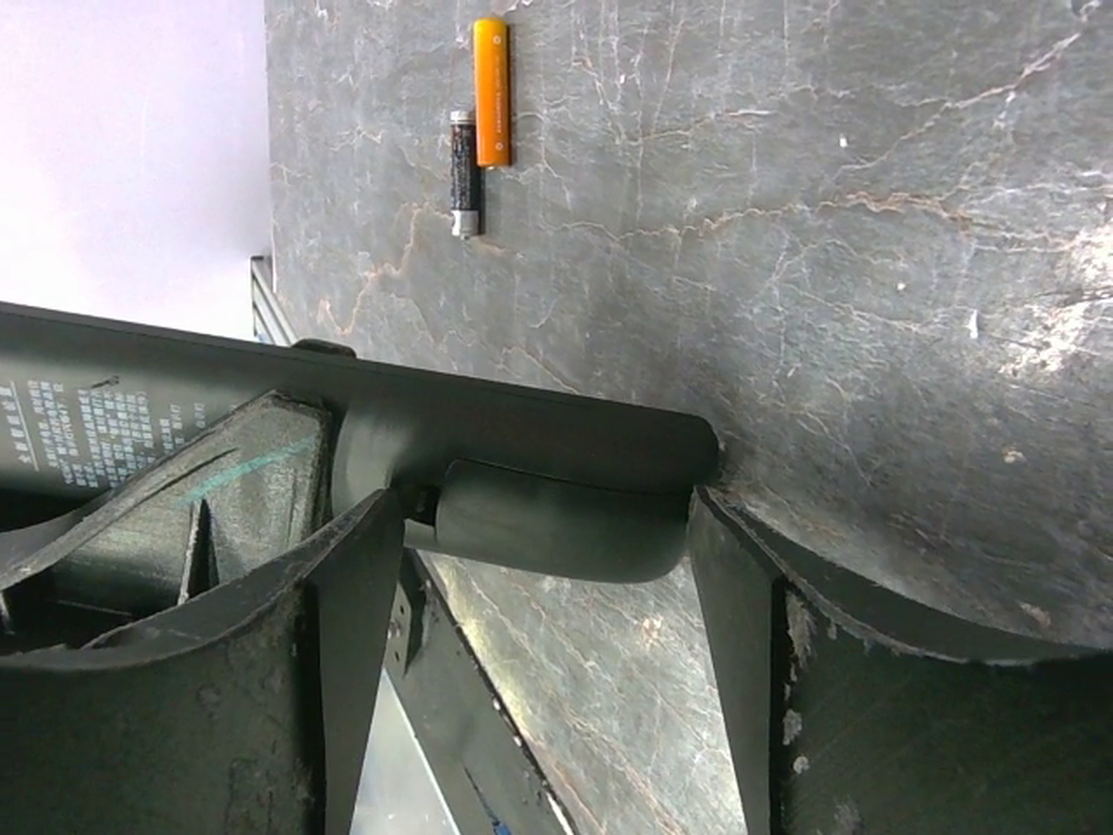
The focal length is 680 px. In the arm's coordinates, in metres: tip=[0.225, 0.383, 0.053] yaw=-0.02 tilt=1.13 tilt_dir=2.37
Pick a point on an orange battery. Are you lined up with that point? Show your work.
Orange battery: pixel (493, 60)
Going straight down, the gripper lands at: (543, 501)
Offset right in the picture ≈ -0.079 m
Offset up in the picture ≈ 0.113 m
Picture right, in the arm's axes = (cos(yaw), sin(yaw)) = (cos(-0.02), sin(-0.02)) = (1.000, -0.020)
Picture up, in the arm's axes = (-sin(yaw), cos(yaw)) = (0.020, 1.000)
Move = offset right × picture right + offset up × picture up = -0.079 × (1.000, -0.020) + 0.113 × (0.020, 1.000) = (-0.077, 0.115) m
Goal = tip + move = (0.225, 0.383) + (-0.077, 0.115) = (0.148, 0.498) m
Length of the move = √((-0.077)² + 0.115²) = 0.138 m
Lined up (within 0.02 m)? 0.138 ≥ 0.02, so no
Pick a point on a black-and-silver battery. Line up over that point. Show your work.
Black-and-silver battery: pixel (465, 169)
Going straight down, the gripper lands at: (543, 501)
Offset right in the picture ≈ -0.103 m
Offset up in the picture ≈ 0.084 m
Picture right, in the arm's axes = (cos(yaw), sin(yaw)) = (cos(-0.02), sin(-0.02)) = (1.000, -0.020)
Picture up, in the arm's axes = (-sin(yaw), cos(yaw)) = (0.020, 1.000)
Move = offset right × picture right + offset up × picture up = -0.103 × (1.000, -0.020) + 0.084 × (0.020, 1.000) = (-0.101, 0.086) m
Goal = tip + move = (0.225, 0.383) + (-0.101, 0.086) = (0.124, 0.469) m
Length of the move = √((-0.101)² + 0.086²) = 0.133 m
Lined up to begin with (within 0.02 m)? 0.133 ≥ 0.02, so no
